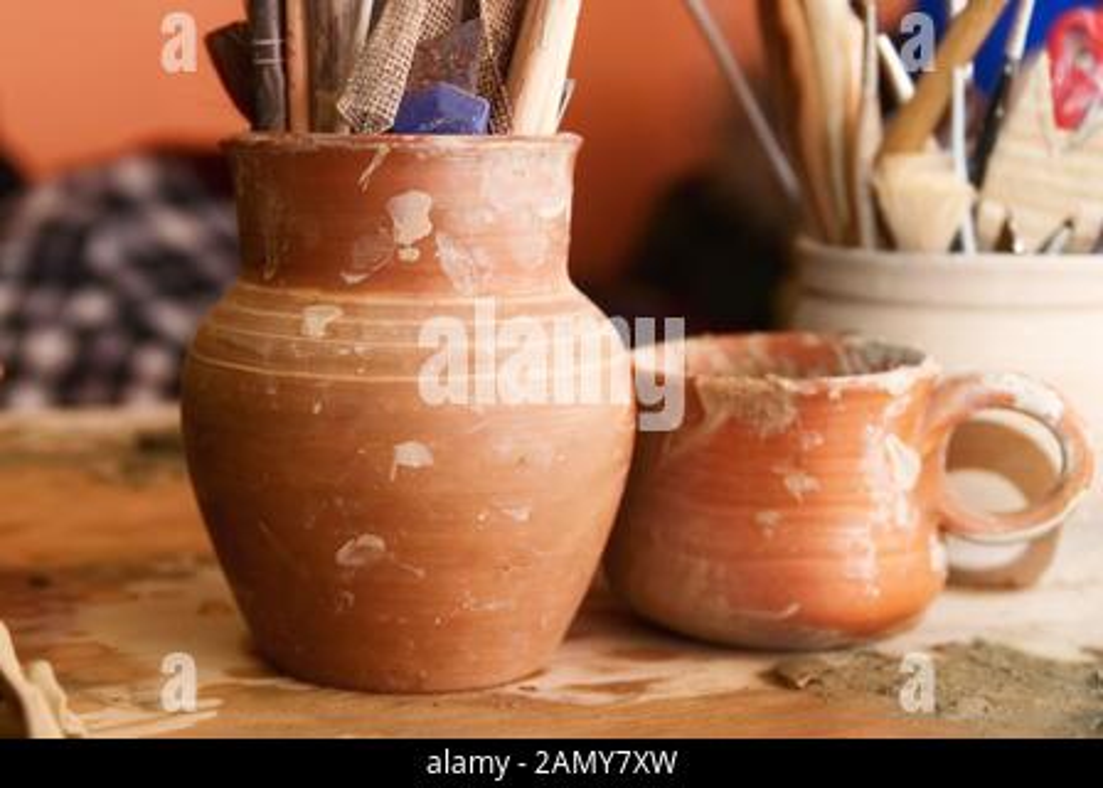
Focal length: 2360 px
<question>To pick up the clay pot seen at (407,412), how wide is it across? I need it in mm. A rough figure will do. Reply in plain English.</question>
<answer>Looks like 132 millimeters.</answer>
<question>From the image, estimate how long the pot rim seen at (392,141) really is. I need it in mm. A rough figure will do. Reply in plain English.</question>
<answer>Probably 106 millimeters.</answer>
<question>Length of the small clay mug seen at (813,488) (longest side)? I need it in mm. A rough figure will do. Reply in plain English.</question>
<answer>I make the small clay mug seen at (813,488) about 155 millimeters.</answer>
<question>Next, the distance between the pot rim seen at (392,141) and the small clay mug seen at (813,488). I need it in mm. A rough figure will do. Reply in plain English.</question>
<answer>Roughly 176 millimeters.</answer>
